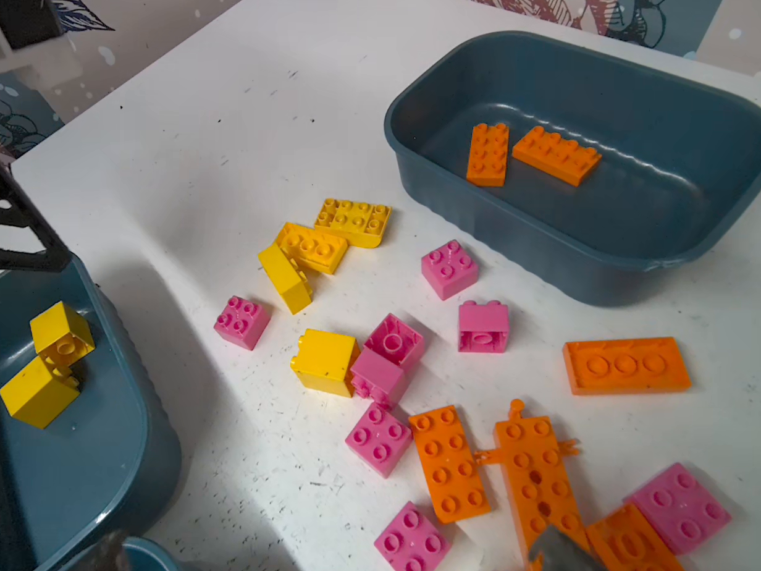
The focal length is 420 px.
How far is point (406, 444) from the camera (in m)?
0.269
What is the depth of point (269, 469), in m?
0.293
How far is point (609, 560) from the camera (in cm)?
21.4
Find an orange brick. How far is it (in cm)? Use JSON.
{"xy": [442, 444], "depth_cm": 26.8}
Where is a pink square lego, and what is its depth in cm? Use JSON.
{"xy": [409, 545], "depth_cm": 23.6}
